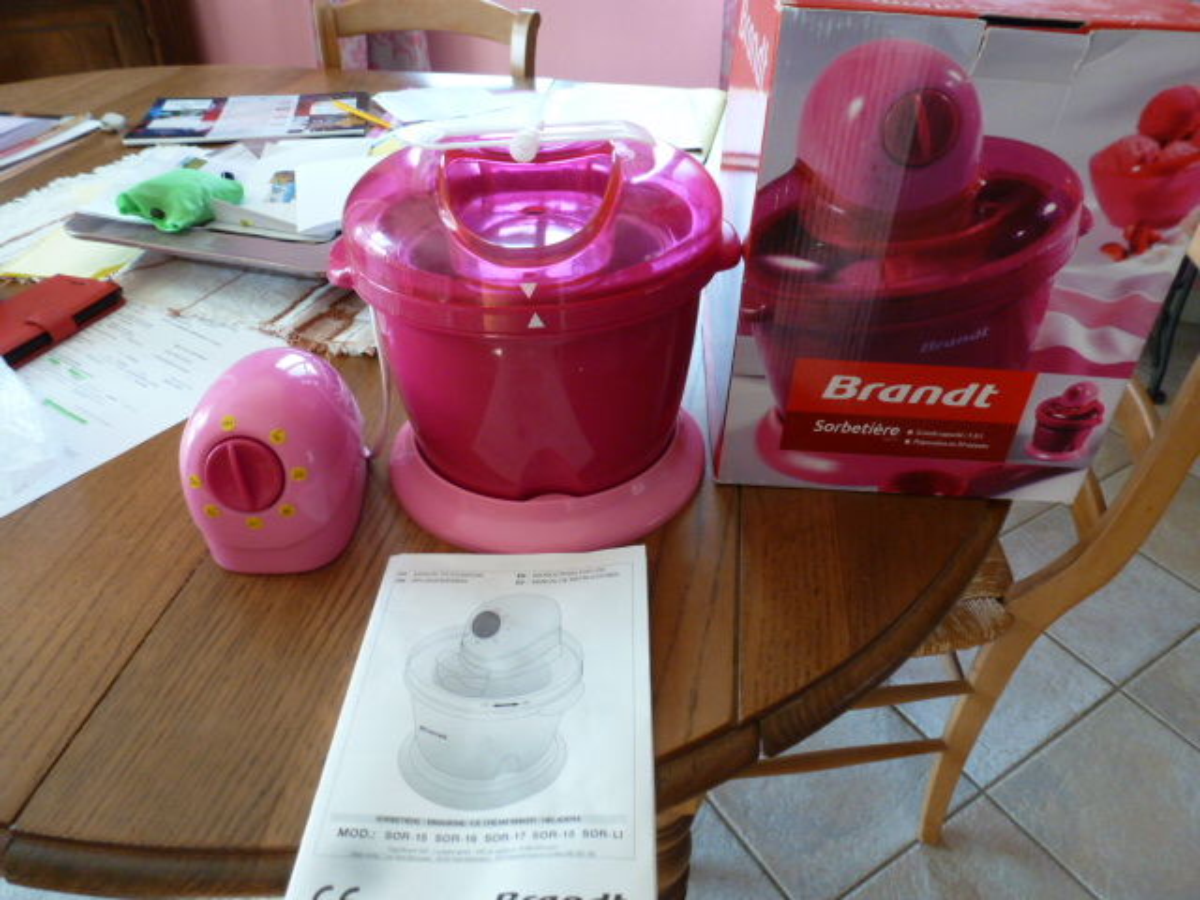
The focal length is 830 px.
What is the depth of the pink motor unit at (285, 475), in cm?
48.9
